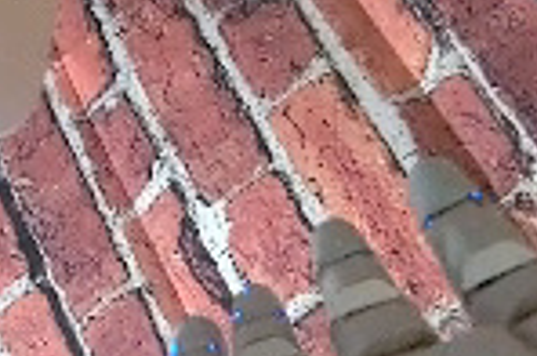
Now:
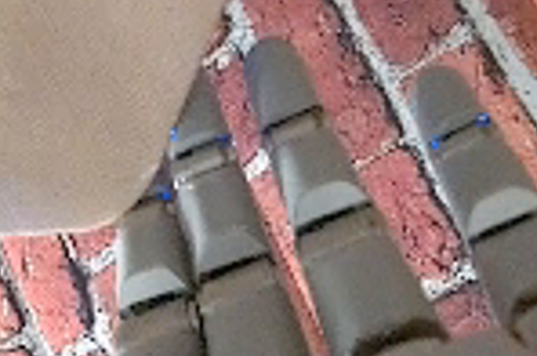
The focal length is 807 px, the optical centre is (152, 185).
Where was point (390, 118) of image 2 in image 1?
[259, 146]
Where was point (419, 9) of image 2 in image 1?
[282, 45]
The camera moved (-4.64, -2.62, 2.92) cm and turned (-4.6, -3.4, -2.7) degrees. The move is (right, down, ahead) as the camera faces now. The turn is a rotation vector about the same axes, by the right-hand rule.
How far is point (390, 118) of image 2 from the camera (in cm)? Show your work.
Same point in image 1: (259, 146)
Lens distortion: small, but non-square pixels can throw off triangulation
Estimated depth ~ 54.9 cm
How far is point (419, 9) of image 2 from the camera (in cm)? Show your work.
Same point in image 1: (282, 45)
Lens distortion: small, but non-square pixels can throw off triangulation
Estimated depth ~ 56.1 cm
